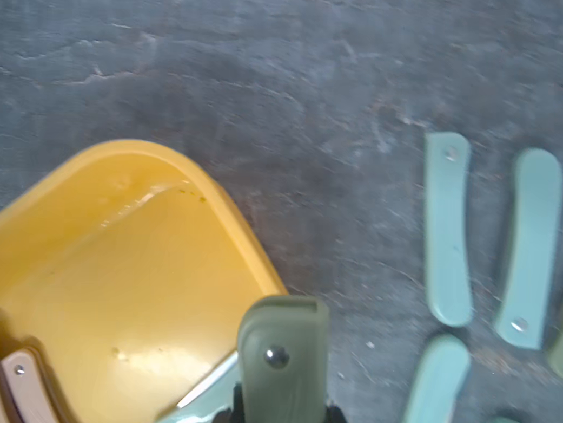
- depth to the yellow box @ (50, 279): 241 millimeters.
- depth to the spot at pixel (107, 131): 233 millimeters.
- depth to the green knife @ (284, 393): 86 millimeters.
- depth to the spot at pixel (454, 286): 203 millimeters.
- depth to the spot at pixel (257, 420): 87 millimeters.
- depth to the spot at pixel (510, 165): 204 millimeters.
